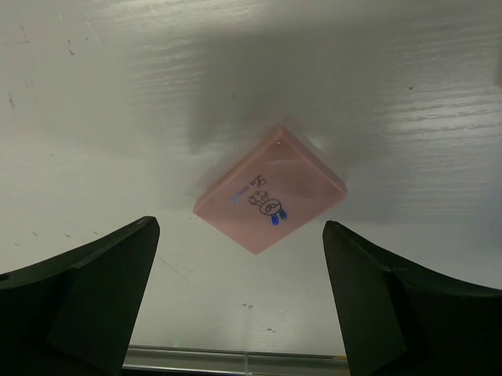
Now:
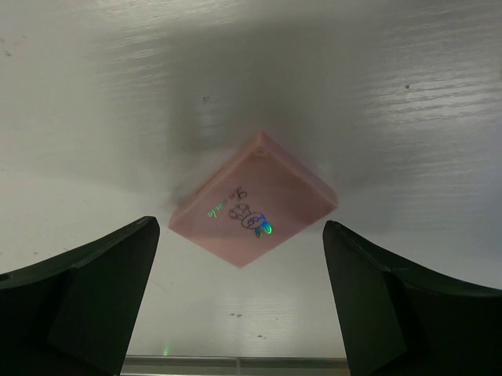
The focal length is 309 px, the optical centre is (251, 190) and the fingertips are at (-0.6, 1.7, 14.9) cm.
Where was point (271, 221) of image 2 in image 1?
[286, 208]
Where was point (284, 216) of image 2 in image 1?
[298, 204]
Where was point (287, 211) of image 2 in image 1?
[301, 198]
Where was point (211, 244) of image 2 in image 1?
[230, 230]
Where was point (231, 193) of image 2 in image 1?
[252, 180]
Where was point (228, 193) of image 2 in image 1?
[250, 179]
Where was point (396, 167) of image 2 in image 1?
[400, 161]
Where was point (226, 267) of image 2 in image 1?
[242, 253]
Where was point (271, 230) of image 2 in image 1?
[286, 217]
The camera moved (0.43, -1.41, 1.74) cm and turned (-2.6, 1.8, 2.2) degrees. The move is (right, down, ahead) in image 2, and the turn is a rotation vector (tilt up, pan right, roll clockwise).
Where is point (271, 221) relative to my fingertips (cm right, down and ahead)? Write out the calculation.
In image 1: (286, 208)
Lens distortion: small
With the camera's turn undone = (286, 208) rotated by (2.6, -1.8, -2.2) degrees = (277, 193)
Shift in y = 193 - 221 = -28 px
Pixels from centre = 193 - 190 = 3 px
Depth = (focal length · move down - pixels from centre · move ahead) / shift = (309 · (-1.41) - 3 · 1.74) / (-28) = (-435.69 - 5.22) / (-28) = -440.91 / (-28) = 15.7 cm
Right of the camera = (x - centre x) · depth / focal length = (271 - 251) · 15.7 / 309 = 1.0 cm
Down from the camera = (y - centre y) · depth / focal length = (221 - 190) · 15.7 / 309 = 1.6 cm
Offset = (right, down, depth) - fingertips = (1.0, 1.6, 15.7) - (-0.6, 1.7, 14.9) = (1.6, -0.1, 0.8) cm
Would closing now pinch that exact spot? maybe
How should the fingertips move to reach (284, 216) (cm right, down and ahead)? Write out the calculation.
In image 1: (298, 204)
Lens distortion: small
With the camera's turn undone = (298, 204) rotated by (2.6, -1.8, -2.2) degrees = (288, 188)
Shift in y = 188 - 216 = -28 px
Pixels from centre = 188 - 190 = -2 px
Depth = (focal length · move down - pixels from centre · move ahead) / shift = (309 · (-1.41) - (-2) · 1.74) / (-28) = (-435.69 - (-3.48)) / (-28) = -432.21 / (-28) = 15.4 cm
Right of the camera = (x - centre x) · depth / focal length = (284 - 251) · 15.4 / 309 = 1.6 cm
Down from the camera = (y - centre y) · depth / focal length = (216 - 190) · 15.4 / 309 = 1.3 cm
Offset = (right, down, depth) - fingertips = (1.6, 1.3, 15.4) - (-0.6, 1.7, 14.9) = (2.2, -0.4, 0.5) cm
Would closing now pinch that exact spot? maybe
